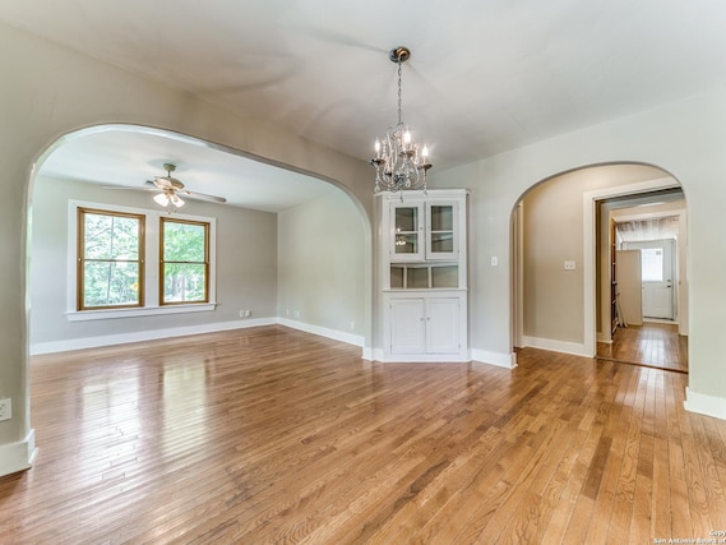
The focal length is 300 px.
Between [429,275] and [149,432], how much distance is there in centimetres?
346

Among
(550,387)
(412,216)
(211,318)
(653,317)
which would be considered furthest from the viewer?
(653,317)

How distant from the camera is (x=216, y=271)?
607 cm

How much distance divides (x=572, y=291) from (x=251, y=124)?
461 cm

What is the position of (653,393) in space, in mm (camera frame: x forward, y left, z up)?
(2913, -2699, -1127)

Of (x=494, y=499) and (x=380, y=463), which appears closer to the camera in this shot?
(x=494, y=499)

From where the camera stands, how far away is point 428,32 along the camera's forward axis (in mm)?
1860

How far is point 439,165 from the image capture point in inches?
163

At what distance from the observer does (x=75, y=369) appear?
359 cm

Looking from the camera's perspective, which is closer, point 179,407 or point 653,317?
point 179,407

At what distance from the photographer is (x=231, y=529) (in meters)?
1.36

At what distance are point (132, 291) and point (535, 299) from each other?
664 centimetres

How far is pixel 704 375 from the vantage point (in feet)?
8.35

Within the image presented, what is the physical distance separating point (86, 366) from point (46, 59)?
11.3ft

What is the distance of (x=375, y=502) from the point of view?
1.54 m

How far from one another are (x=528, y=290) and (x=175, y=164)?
5353mm

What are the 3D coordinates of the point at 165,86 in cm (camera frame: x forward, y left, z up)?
(230, 153, 143)

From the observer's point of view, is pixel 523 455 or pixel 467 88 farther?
pixel 467 88

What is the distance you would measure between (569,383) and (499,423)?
137cm

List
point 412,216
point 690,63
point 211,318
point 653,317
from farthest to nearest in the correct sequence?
point 653,317 → point 211,318 → point 412,216 → point 690,63

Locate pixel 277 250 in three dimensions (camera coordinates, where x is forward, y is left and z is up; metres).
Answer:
(7.03, 2.00, 0.51)

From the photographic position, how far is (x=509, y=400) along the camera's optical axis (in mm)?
2762

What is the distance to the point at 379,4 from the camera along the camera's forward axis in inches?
65.2
